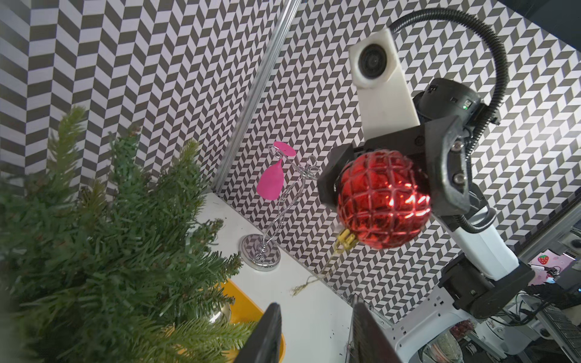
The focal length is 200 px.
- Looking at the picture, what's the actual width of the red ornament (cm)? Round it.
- Looks like 5 centimetres.
